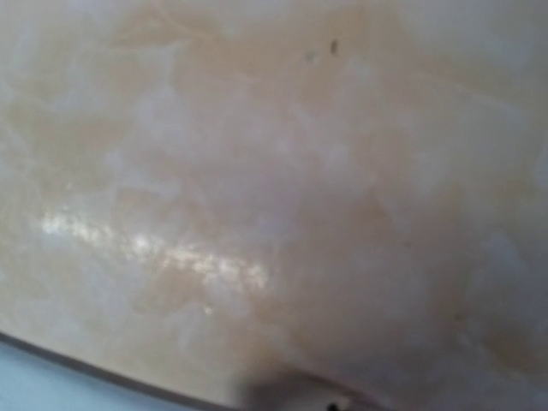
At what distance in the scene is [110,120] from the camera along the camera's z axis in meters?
0.092

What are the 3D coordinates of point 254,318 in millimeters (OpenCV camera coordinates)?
(-3, 24, 93)

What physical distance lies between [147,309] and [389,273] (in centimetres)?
5.5

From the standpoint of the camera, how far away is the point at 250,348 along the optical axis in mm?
94

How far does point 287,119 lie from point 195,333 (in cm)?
5.2

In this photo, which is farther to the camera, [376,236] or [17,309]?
[17,309]

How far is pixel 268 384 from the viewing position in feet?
0.312

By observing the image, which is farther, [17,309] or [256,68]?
[17,309]

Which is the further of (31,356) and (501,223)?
(31,356)

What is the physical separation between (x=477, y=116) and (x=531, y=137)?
11mm

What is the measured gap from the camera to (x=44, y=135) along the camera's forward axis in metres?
0.097

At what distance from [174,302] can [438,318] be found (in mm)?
57

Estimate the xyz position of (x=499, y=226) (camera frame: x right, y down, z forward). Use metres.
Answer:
(0.044, 0.004, 0.077)

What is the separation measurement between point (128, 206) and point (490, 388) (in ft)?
0.290

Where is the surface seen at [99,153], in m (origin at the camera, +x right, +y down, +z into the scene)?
(-0.038, -0.012, 0.094)

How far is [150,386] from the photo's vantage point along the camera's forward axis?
0.338ft

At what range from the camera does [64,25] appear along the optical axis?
0.090 metres

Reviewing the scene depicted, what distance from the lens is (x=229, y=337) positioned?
95 millimetres

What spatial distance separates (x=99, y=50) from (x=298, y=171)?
2.01 inches

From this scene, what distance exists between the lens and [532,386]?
0.266 ft

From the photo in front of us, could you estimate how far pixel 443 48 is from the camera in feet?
0.242
